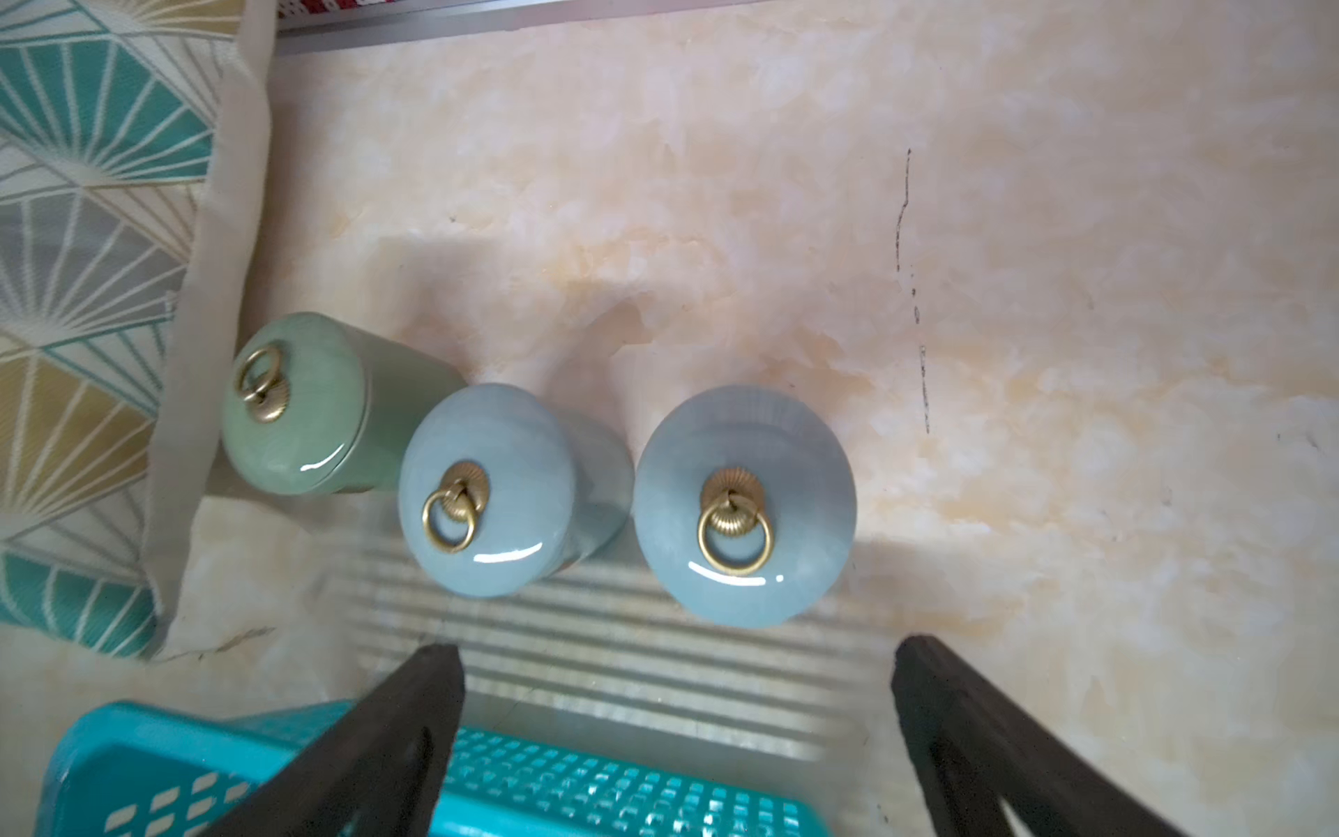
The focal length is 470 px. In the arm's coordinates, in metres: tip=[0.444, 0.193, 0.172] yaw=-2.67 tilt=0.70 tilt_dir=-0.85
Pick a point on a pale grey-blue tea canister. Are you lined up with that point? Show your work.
Pale grey-blue tea canister: at (513, 472)
Where the gripper would land if lowered vertically: (718, 612)
Error right in the picture: about -0.080 m
Error up in the picture: about 0.046 m
Picture right, in the arm's axes = (cos(yaw), sin(yaw)) = (cos(-2.67), sin(-2.67)) = (-0.891, -0.454)
Picture up, in the arm's axes = (-sin(yaw), cos(yaw)) = (0.454, -0.891)
Move = error right * picture right + error up * picture up = -0.080 * (-0.891, -0.454) + 0.046 * (0.454, -0.891) = (0.092, -0.005) m
Goal = tip + move = (0.444, 0.193) + (0.092, -0.005) = (0.536, 0.188) m
Distance to move = sqrt(0.092^2 + (-0.005)^2) = 0.092 m
Lined up (within 0.02 m)? 0.092 >= 0.02, so no
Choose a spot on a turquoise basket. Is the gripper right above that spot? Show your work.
Turquoise basket: at (146, 774)
Where the gripper would land if lowered vertically: (718, 612)
Error right in the picture: about -0.264 m
Error up in the picture: about -0.078 m
Picture right, in the arm's axes = (cos(yaw), sin(yaw)) = (cos(-2.67), sin(-2.67)) = (-0.891, -0.454)
Picture up, in the arm's axes = (-sin(yaw), cos(yaw)) = (0.454, -0.891)
Move = error right * picture right + error up * picture up = -0.264 * (-0.891, -0.454) + (-0.078) * (0.454, -0.891) = (0.200, 0.189) m
Goal = tip + move = (0.444, 0.193) + (0.200, 0.189) = (0.644, 0.382) m
Distance to move = sqrt(0.200^2 + 0.189^2) = 0.275 m
Lined up (within 0.02 m)? 0.275 >= 0.02, so no
